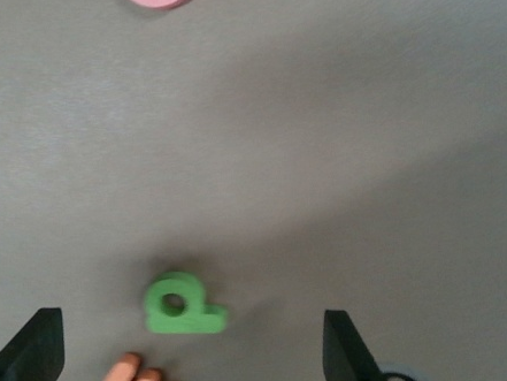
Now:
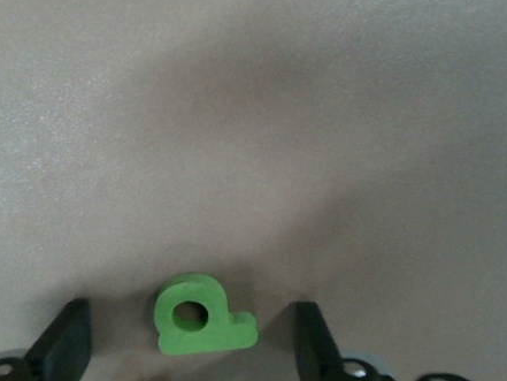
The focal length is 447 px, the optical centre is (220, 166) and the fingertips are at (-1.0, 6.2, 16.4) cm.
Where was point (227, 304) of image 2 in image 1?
[204, 298]
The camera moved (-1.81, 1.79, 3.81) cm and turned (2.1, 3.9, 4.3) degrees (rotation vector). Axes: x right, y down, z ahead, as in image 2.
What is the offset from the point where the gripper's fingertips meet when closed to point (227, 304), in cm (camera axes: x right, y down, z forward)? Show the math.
Match in image 1: (204, 298)
Lens distortion: small
Corrected for the turn = (204, 298) rotated by (-2.1, -3.9, -4.3) degrees = (184, 319)
Disparity in x = 184 − 227 = -43 px
Pixels from centre = 184 − 220 = -36 px
Depth = (focal length × move right − pixels from centre × move ahead) / disparity = (447 × (-1.81) − (-36) × 3.81) / (-43) = (-809.07 − (-137.16)) / (-43) = -671.91 / (-43) = 15.6 cm
Right of the camera = (x − centre x) × depth / focal length = (227 − 220) × 15.6 / 447 = 0.2 cm
Down from the camera = (y − centre y) × depth / focal length = (304 − 166) × 15.6 / 447 = 4.8 cm
From the fingertips = (right, down, depth) − fingertips = (0.2, 4.8, 15.6) − (-1.0, 6.2, 16.4) = (1.2, -1.4, -0.8) cm
Would closing now pinch that exact spot? maybe
